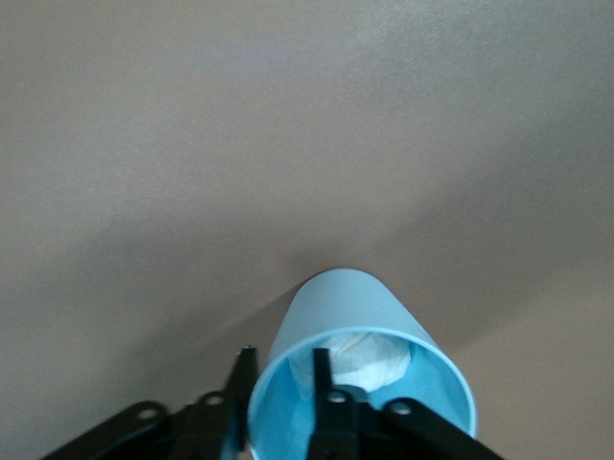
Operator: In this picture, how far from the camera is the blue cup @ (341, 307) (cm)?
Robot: 13.7cm
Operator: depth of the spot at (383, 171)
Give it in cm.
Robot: 18.6cm
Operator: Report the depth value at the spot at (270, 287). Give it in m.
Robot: 0.203m
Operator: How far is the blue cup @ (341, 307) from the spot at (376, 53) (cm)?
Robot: 11.9cm
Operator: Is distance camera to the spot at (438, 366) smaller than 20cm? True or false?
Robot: true
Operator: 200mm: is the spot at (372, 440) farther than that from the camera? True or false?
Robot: false
